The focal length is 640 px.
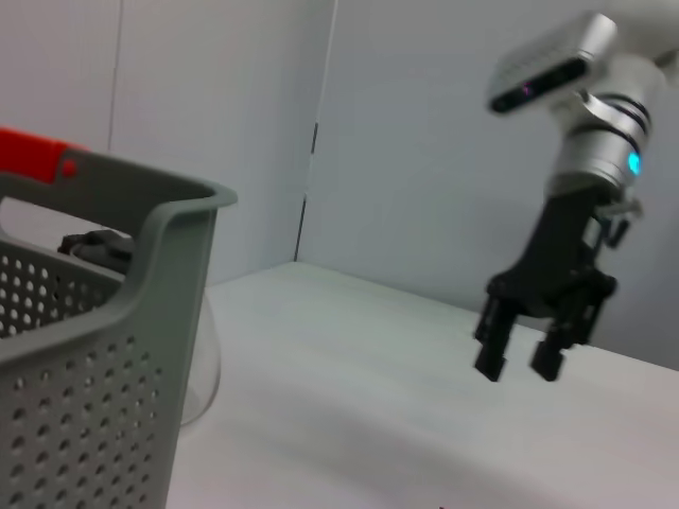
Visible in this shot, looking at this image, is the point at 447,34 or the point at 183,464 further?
the point at 447,34

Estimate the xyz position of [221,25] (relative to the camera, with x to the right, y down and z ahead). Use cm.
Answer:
(-11.6, -24.3, 67.6)

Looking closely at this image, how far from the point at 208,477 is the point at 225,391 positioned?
0.119 m

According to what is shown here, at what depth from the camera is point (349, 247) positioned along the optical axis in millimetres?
932

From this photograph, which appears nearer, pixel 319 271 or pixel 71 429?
pixel 71 429

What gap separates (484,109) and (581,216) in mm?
469

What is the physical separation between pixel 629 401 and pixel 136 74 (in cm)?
56.8

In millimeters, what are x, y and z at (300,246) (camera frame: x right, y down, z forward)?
(-48, -19, 959)

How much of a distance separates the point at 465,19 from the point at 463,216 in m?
0.252

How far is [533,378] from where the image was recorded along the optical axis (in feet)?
2.199

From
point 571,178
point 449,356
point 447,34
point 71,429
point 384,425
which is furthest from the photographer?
point 447,34

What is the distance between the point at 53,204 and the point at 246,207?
45.5 centimetres

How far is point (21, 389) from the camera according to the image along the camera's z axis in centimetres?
20.0

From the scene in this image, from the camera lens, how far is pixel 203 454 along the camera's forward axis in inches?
17.14

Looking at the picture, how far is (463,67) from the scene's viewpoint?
0.840 meters

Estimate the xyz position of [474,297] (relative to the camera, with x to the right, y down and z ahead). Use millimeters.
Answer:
(193, 52, 881)

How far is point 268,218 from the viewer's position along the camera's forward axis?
865 millimetres

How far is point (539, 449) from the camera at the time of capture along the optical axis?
0.522m

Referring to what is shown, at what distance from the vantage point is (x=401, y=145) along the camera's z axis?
2.898 ft

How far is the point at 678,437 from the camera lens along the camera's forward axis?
58.8 cm

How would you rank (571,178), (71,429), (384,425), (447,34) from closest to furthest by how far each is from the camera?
(71,429)
(571,178)
(384,425)
(447,34)

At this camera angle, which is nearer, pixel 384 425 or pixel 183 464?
pixel 183 464

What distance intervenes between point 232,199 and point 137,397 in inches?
3.57
